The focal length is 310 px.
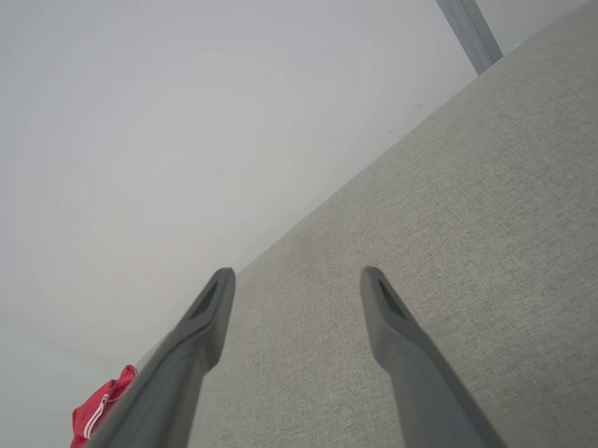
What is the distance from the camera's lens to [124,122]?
0.592 m

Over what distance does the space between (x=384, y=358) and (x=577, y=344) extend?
0.137 meters

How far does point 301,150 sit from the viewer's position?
0.625 meters

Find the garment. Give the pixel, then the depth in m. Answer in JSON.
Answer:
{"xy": [102, 404], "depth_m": 0.472}

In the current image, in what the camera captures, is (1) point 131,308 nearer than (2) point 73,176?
No

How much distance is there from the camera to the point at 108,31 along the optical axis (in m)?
0.520

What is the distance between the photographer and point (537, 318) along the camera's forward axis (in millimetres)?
169

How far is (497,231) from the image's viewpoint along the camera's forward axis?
0.221 m

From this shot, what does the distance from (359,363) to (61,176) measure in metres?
0.721

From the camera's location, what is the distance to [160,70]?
552 mm

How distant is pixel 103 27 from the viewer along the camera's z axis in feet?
1.698

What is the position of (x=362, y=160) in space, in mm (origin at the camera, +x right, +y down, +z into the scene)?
(127, -129, 638)

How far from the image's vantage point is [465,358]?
18.1 cm

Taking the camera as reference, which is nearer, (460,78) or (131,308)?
(460,78)

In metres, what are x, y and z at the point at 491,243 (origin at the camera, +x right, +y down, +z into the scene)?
(0.135, 0.014, 0.217)

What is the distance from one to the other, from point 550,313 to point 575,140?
0.459 feet

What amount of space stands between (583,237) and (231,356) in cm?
34.3

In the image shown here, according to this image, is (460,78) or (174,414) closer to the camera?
(174,414)
